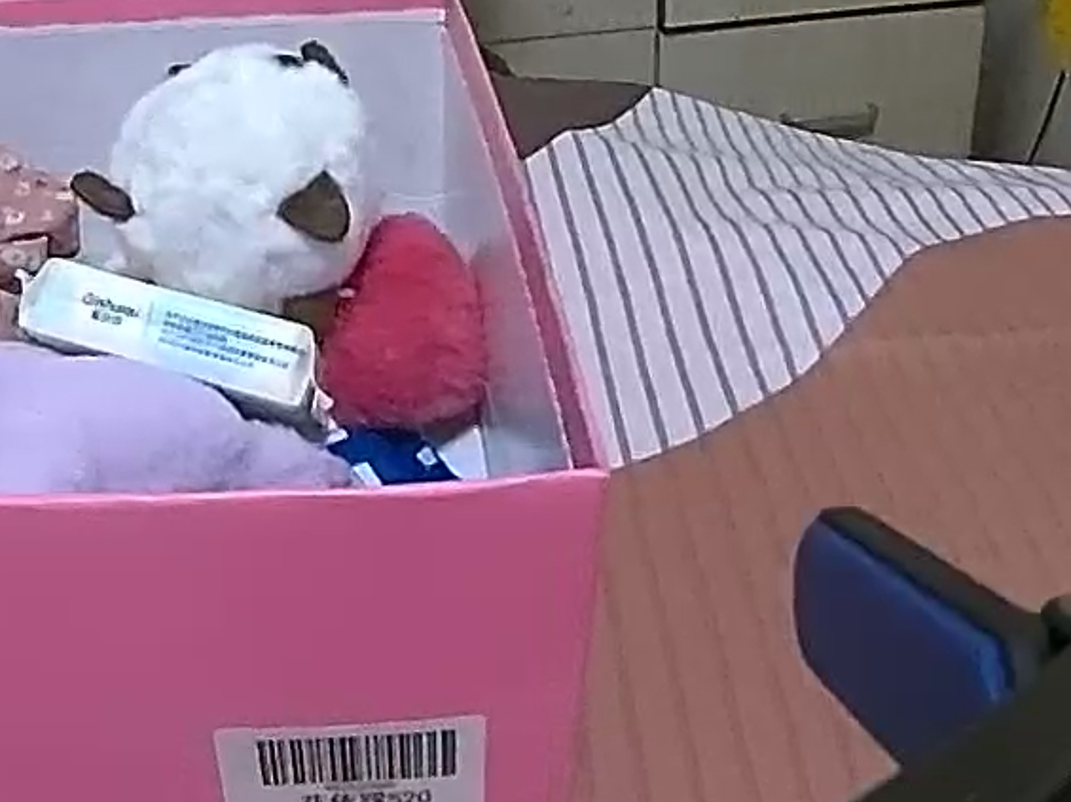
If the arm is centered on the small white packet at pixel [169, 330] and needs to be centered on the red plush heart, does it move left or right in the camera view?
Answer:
right
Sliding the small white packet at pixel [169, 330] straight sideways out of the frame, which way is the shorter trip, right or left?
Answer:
left
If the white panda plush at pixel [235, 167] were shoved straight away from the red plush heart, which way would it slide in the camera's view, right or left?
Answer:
left
